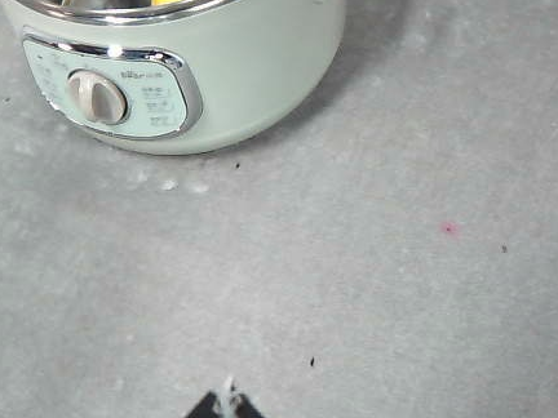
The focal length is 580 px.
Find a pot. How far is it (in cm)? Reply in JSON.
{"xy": [195, 62], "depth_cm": 35.1}
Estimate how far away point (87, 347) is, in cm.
39.1
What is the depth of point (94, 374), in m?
0.382
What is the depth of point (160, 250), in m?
0.416
